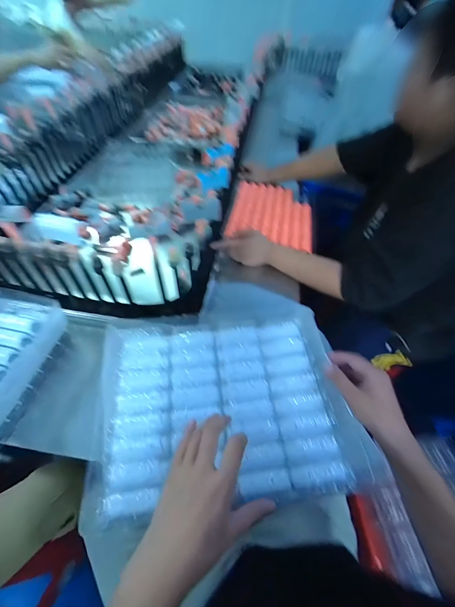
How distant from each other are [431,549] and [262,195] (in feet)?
3.077

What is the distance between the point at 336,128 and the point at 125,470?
1435mm

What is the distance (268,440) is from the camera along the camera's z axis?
1.283 feet

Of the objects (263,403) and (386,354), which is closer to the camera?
(263,403)

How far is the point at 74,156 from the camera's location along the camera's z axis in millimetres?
1016

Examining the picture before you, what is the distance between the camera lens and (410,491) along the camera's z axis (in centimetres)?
35.3

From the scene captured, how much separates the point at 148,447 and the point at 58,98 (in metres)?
1.155

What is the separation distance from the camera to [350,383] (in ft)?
1.269

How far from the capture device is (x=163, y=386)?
0.421 meters

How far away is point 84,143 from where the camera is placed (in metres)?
1.073

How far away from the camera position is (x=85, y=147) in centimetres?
108.0

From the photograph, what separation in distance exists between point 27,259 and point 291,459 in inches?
24.66

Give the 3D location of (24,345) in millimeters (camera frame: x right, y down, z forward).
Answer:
(-367, 76, 482)

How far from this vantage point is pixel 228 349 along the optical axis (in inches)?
18.12

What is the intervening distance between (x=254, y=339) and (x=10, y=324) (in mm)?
450

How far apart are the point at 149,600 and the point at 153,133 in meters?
1.558

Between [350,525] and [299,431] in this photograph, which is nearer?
[299,431]

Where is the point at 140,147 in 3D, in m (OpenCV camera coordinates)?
(-0.357, -0.637, 1.090)

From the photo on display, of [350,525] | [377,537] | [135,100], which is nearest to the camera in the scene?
[350,525]

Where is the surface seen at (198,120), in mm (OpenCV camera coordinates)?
(-156, -972, 1422)

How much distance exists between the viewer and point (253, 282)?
0.743m

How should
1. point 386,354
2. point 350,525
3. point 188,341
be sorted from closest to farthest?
1. point 188,341
2. point 350,525
3. point 386,354

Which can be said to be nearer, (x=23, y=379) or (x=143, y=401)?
(x=143, y=401)
